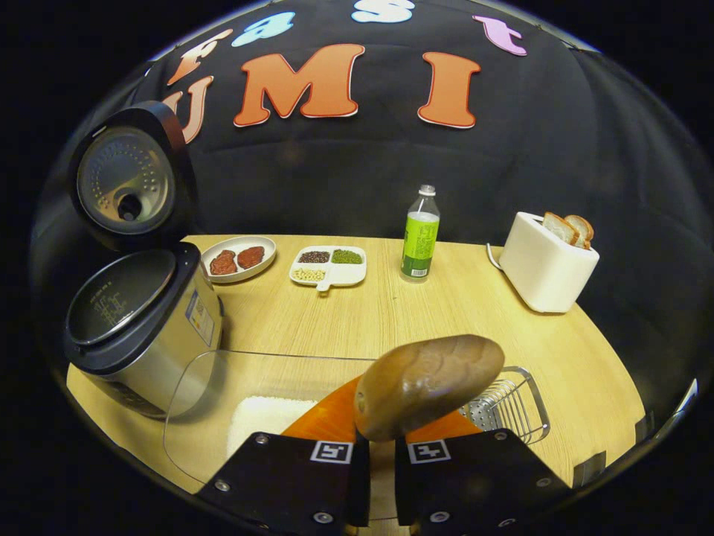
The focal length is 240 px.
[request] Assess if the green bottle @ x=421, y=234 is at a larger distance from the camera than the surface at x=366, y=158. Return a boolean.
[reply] false
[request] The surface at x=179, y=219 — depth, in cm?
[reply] 71.9 cm
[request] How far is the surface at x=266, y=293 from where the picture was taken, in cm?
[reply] 45.8 cm
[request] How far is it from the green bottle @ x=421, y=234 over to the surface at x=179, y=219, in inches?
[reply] 34.7 in
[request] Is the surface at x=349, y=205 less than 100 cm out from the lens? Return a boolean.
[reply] true
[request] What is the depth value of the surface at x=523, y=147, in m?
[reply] 0.499 m
